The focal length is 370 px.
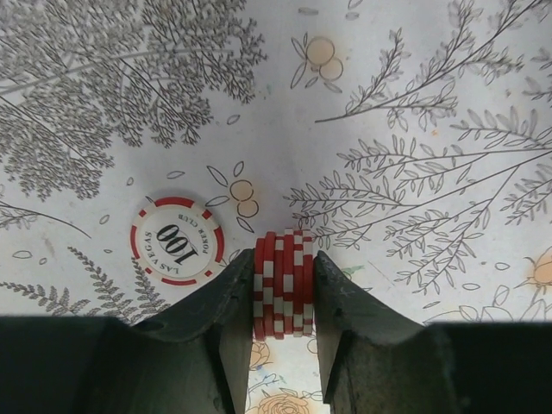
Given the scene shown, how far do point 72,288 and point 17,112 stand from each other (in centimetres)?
7.9

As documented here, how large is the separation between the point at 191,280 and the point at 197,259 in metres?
0.011

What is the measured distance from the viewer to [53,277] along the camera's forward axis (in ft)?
0.560

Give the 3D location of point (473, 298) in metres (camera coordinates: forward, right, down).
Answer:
(0.161, 0.089, 0.041)

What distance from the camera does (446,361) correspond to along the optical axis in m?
0.031

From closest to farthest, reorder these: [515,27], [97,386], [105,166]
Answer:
[97,386] → [515,27] → [105,166]

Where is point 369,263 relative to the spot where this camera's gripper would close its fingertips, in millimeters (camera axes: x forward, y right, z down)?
(10, 38, 4)

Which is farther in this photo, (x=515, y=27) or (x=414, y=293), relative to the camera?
(x=414, y=293)

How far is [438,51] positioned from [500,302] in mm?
112

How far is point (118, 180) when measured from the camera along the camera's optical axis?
0.155m

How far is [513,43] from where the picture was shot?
5.13 inches

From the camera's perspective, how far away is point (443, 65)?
0.440ft

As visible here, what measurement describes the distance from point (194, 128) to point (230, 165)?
20 millimetres

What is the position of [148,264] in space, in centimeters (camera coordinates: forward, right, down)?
(16.5, -5.6, 2.5)

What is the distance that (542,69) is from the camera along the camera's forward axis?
0.132m

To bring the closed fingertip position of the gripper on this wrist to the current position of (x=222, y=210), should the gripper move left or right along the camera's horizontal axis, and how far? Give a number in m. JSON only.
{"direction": "left", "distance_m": 0.025}

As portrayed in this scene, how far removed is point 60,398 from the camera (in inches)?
1.20

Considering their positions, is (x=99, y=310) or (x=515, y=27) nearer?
(x=515, y=27)

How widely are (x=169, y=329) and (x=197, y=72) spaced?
101 millimetres

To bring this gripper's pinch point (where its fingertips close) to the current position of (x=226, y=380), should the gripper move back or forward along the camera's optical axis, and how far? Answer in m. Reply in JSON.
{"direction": "back", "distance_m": 0.073}

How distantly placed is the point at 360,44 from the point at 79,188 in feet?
0.413

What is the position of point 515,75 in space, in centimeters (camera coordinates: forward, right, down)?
(13.3, 8.9, -4.9)

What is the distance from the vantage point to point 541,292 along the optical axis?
6.25 inches

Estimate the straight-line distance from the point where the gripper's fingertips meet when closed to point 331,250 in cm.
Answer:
2.3

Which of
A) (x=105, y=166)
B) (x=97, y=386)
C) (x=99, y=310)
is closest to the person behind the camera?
(x=97, y=386)

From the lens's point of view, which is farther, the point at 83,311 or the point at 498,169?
the point at 83,311

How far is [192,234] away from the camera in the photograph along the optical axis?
15.8 centimetres
